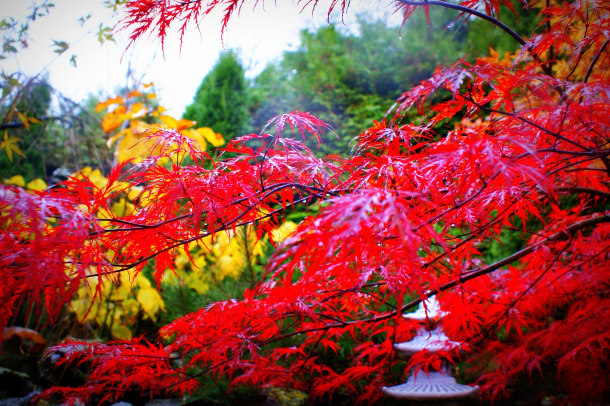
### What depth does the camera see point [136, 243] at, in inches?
63.9 in

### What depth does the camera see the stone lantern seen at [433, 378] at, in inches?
98.7 in

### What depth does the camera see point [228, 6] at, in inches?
64.3 in

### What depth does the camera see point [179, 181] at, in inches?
61.9 in

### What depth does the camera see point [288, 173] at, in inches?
66.4 in

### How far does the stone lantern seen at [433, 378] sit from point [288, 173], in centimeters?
149.1 cm

